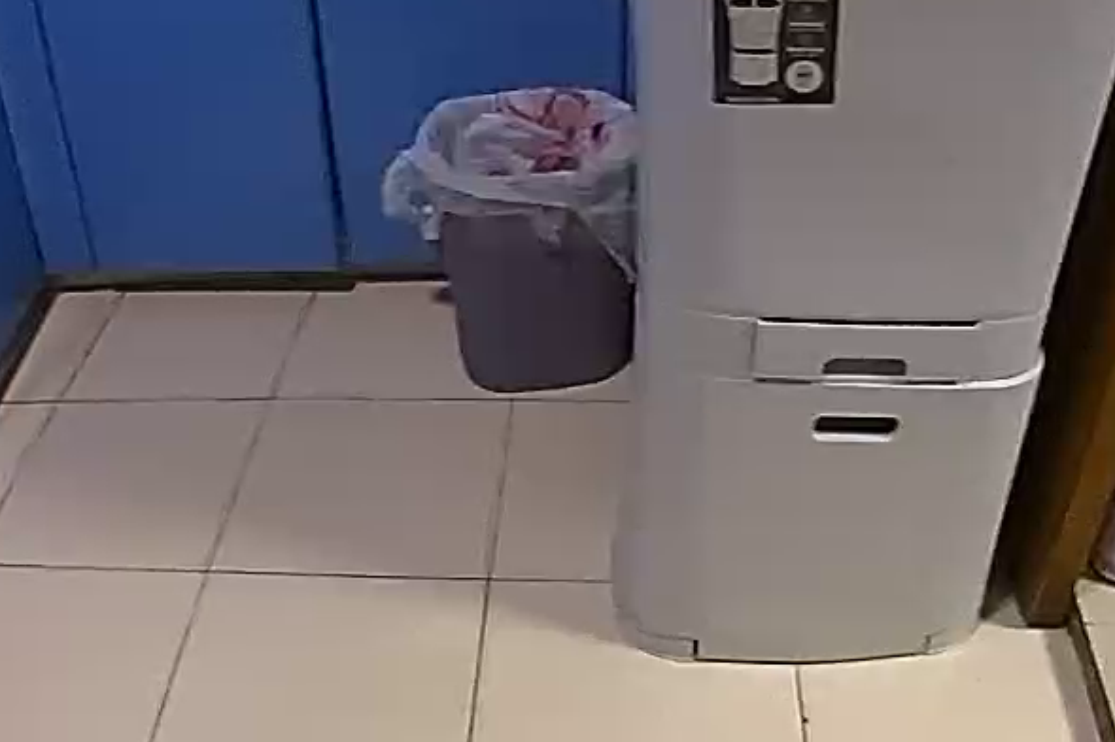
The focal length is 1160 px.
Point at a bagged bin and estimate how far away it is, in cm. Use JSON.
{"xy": [509, 182], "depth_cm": 119.0}
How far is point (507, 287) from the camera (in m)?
1.289
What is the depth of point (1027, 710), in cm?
102.5
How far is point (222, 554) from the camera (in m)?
1.189
